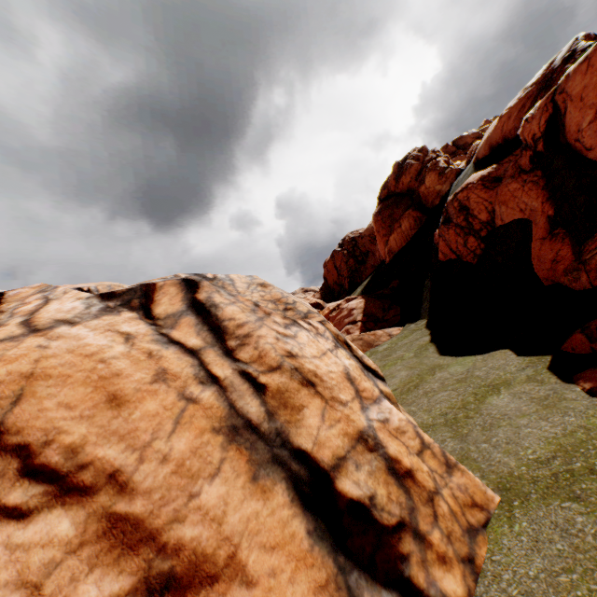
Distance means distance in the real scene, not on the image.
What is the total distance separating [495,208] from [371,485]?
16.0 meters

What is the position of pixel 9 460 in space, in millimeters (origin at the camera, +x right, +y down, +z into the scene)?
(-3308, 1854, 3420)

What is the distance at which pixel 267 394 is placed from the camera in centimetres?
533

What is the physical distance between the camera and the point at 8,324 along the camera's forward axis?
5168mm

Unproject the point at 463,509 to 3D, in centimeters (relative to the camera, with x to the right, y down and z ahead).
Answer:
(288, 370, 523)

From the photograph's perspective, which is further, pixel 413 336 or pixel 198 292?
pixel 413 336

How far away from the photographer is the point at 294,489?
173 inches

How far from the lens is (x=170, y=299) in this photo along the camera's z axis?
6348 mm

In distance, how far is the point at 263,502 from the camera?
13.6ft

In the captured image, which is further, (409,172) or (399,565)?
(409,172)

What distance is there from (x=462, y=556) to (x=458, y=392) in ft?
19.0

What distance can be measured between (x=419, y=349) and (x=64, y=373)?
14.6 metres

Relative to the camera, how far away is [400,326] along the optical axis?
21.0 metres

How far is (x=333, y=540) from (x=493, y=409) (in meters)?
6.22

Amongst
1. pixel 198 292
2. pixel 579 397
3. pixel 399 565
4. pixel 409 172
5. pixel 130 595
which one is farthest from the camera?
pixel 409 172

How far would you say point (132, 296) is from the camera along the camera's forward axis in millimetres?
6180

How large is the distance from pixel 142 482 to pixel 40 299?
171 inches

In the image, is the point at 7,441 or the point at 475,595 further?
the point at 475,595

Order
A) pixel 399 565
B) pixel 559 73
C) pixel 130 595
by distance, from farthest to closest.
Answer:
pixel 559 73 > pixel 399 565 > pixel 130 595

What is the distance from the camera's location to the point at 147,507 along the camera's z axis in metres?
3.63

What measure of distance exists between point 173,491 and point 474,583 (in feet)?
15.1

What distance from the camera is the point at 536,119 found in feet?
43.4

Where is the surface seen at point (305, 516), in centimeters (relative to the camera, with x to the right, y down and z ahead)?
(10, 307, 421)
